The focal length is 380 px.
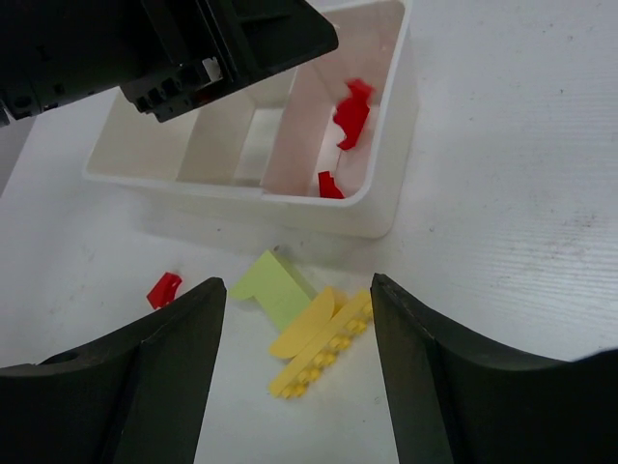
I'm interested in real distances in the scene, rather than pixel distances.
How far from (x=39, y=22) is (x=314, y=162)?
22.1 centimetres

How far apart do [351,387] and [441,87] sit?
0.784 ft

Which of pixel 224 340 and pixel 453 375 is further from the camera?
pixel 224 340

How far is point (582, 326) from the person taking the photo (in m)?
0.217

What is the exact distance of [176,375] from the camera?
9.7 centimetres

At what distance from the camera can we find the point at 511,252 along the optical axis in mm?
245

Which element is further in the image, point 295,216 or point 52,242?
point 52,242

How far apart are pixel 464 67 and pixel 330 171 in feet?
0.439

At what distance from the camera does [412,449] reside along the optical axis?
9.2cm

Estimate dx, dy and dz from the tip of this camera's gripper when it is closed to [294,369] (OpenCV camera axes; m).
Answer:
(-0.006, 0.071, 0.105)

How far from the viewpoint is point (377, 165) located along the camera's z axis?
20.9 centimetres

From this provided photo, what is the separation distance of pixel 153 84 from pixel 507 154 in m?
0.229

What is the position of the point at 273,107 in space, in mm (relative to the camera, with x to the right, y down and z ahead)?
(-36, -124, 373)

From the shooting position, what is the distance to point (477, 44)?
30.0 centimetres

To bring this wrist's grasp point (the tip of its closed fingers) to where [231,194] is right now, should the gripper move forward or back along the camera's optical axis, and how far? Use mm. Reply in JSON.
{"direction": "forward", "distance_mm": 92}

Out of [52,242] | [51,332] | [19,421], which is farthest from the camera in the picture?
[52,242]

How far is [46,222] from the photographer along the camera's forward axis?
1.645 feet

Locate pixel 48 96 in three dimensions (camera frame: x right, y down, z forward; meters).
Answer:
(-0.098, -0.052, 0.141)

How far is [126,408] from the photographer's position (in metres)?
0.071

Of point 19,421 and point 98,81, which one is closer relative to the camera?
point 19,421

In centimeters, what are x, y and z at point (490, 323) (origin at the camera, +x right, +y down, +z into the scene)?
(11.3, 5.6, 23.9)

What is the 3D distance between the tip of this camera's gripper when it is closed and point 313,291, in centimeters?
14.6

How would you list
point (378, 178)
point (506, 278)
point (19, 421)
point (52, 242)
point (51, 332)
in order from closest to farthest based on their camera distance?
point (19, 421) → point (378, 178) → point (506, 278) → point (51, 332) → point (52, 242)

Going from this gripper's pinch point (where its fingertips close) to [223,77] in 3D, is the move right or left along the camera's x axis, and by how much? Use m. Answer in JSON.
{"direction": "left", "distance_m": 0.031}

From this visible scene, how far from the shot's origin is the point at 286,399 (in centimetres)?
28.2

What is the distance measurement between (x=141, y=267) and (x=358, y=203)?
0.920 feet

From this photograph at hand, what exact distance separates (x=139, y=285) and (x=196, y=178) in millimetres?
142
